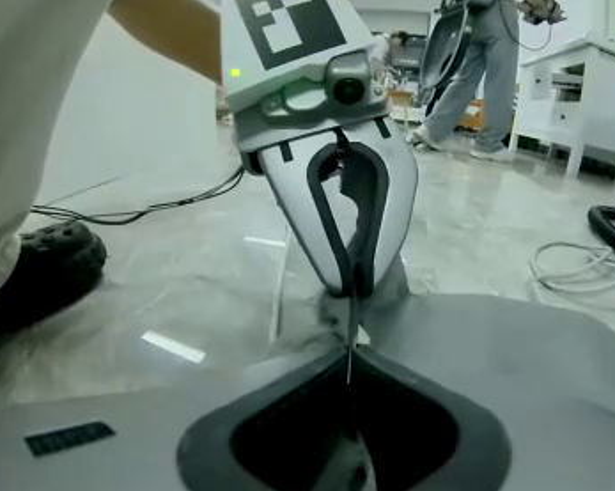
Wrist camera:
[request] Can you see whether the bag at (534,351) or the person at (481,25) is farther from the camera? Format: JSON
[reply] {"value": "person"}
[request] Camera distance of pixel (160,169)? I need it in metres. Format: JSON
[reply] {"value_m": 0.820}
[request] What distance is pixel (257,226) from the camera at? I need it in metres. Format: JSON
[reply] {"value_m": 0.427}
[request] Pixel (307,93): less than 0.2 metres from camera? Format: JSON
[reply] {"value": true}
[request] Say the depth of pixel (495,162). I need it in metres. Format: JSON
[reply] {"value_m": 1.126}
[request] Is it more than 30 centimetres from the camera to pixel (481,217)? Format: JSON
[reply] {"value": true}
